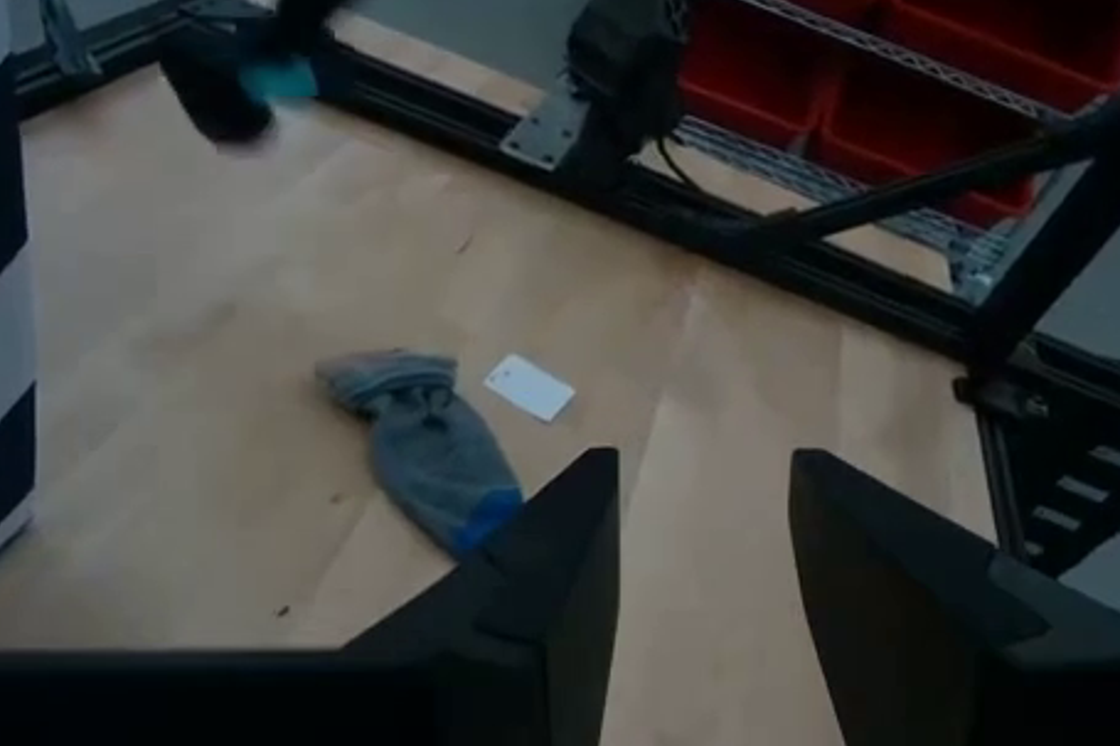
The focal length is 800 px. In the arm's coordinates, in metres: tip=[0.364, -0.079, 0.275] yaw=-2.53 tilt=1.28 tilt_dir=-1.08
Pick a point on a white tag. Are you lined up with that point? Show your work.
White tag: at (518, 380)
Spot straight below the gripper: below the picture
Gap right in the picture: about 0.008 m
Gap up in the picture: about 0.309 m
Picture right, in the arm's axes = (cos(yaw), sin(yaw)) = (cos(-2.53), sin(-2.53)) = (-0.819, -0.574)
Picture up, in the arm's axes = (-sin(yaw), cos(yaw)) = (0.574, -0.819)
Move = gap right * picture right + gap up * picture up = 0.008 * (-0.819, -0.574) + 0.309 * (0.574, -0.819) = (0.171, -0.258) m
Target = tip + move = (0.364, -0.079) + (0.171, -0.258) = (0.535, -0.337) m
Length of the move = sqrt(0.171^2 + (-0.258)^2) = 0.310 m
Lined up (within 0.02 m)? 0.310 >= 0.02, so no
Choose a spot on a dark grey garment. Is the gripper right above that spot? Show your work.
Dark grey garment: at (436, 456)
Spot straight below the gripper: below the picture
Gap right in the picture: about -0.028 m
Gap up in the picture: about 0.223 m
Picture right, in the arm's axes = (cos(yaw), sin(yaw)) = (cos(-2.53), sin(-2.53)) = (-0.819, -0.574)
Picture up, in the arm's axes = (-sin(yaw), cos(yaw)) = (0.574, -0.819)
Move = gap right * picture right + gap up * picture up = -0.028 * (-0.819, -0.574) + 0.223 * (0.574, -0.819) = (0.151, -0.167) m
Target = tip + move = (0.364, -0.079) + (0.151, -0.167) = (0.515, -0.246) m
Length of the move = sqrt(0.151^2 + (-0.167)^2) = 0.225 m
Lined up (within 0.02 m)? 0.225 >= 0.02, so no
